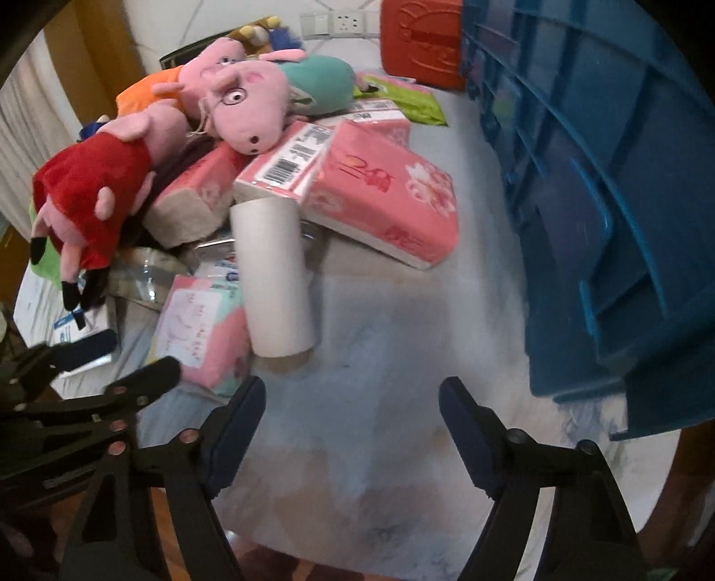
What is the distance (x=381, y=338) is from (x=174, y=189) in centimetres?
20.7

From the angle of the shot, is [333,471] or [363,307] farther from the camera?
[363,307]

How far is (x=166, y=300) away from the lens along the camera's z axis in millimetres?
176

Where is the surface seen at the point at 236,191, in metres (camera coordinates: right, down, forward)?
(-0.100, -0.100, 0.211)

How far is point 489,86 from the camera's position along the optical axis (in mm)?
161

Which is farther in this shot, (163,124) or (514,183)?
(163,124)

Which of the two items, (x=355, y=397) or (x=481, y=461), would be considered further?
(x=355, y=397)

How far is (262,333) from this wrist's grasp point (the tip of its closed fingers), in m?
0.069

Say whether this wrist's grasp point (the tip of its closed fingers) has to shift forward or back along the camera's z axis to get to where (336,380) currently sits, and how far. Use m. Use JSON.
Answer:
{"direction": "forward", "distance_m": 0.063}

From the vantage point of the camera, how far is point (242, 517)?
0.479 ft

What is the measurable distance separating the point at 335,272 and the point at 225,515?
21.8 cm

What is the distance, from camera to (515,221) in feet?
0.495

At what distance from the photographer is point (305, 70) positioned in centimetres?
20.3

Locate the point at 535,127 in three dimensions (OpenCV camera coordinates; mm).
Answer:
(98, -95, 99)

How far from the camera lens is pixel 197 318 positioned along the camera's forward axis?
16.7cm

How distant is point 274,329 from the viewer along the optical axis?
0.164 m

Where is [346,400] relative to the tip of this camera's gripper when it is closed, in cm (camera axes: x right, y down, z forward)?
(-0.5, 3.0, 5.6)

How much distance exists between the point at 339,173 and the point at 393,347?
0.127 meters

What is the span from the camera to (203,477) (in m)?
0.056

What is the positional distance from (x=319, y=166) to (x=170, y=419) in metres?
0.223

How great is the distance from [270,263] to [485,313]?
169mm

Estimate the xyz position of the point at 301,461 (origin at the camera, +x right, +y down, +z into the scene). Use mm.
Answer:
(-35, 107, 167)

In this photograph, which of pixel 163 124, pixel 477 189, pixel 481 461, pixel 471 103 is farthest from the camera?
pixel 471 103

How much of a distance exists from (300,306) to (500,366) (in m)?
0.155

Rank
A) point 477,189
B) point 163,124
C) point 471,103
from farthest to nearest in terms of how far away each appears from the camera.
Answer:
point 471,103 > point 477,189 > point 163,124

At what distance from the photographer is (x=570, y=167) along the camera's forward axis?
0.079m

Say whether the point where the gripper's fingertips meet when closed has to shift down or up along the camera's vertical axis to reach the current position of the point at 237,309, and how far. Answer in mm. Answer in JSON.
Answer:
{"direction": "up", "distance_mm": 34}
